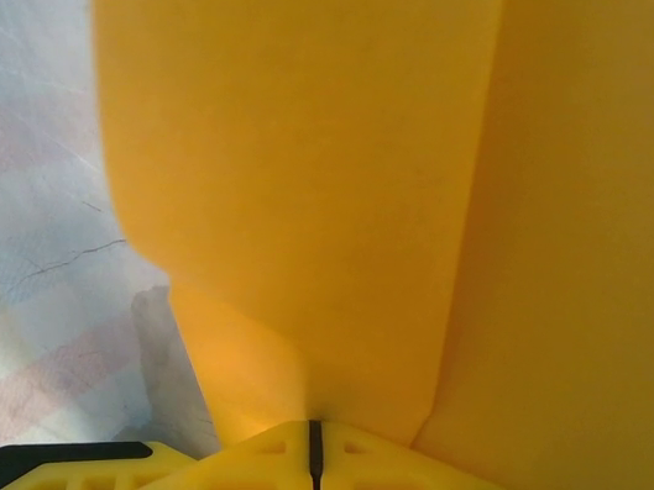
[request] Distance of pixel (89, 175) from camera < 7 cm? Answer in JSON.
[reply] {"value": false}
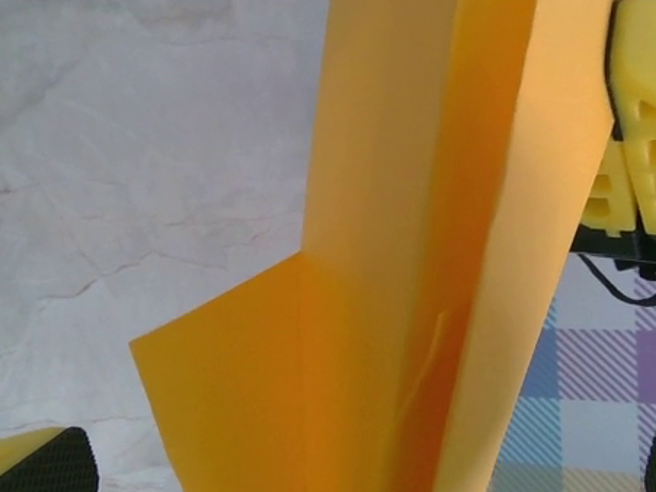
[request] Distance of pixel (368, 108) from camera < 20 cm? Answer in JSON.
[reply] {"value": true}
